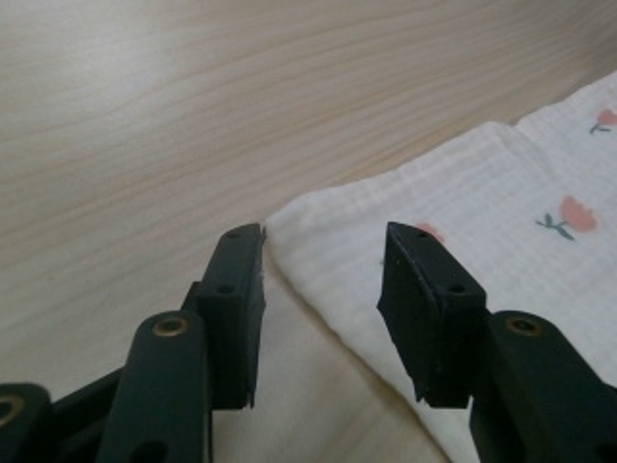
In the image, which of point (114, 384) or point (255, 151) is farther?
point (255, 151)

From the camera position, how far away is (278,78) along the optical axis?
0.19 meters

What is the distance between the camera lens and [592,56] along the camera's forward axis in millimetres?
282

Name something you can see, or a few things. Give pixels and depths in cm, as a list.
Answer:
- cloth [550, 251]: 17.6 cm

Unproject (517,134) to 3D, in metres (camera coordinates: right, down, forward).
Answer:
(0.104, -0.049, 0.215)

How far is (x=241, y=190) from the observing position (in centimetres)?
15.3

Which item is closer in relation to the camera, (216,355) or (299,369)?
(216,355)

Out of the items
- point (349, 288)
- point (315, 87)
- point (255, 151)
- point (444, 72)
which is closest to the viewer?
point (349, 288)

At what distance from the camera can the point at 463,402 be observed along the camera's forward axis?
7.7 cm

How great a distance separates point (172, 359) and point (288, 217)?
9.4 centimetres

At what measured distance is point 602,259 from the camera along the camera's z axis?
7.12 inches

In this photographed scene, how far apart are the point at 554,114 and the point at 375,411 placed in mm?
193

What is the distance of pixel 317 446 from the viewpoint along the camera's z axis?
0.11 metres

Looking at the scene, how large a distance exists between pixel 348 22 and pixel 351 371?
0.626 feet

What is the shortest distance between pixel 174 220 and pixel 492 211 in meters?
0.13

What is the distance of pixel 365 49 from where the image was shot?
0.730 ft

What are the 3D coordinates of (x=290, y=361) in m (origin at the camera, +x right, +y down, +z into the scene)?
(-0.006, 0.039, 0.125)

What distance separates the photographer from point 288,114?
0.594 ft
